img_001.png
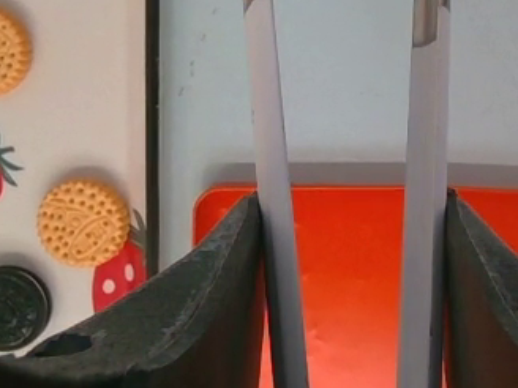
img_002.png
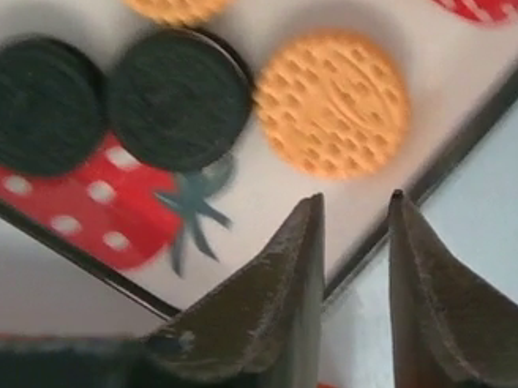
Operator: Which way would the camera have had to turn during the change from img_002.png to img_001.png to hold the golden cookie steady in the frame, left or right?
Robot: Left.
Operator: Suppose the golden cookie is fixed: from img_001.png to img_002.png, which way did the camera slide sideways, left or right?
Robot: Left.
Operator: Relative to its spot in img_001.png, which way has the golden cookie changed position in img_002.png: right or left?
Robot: Right.
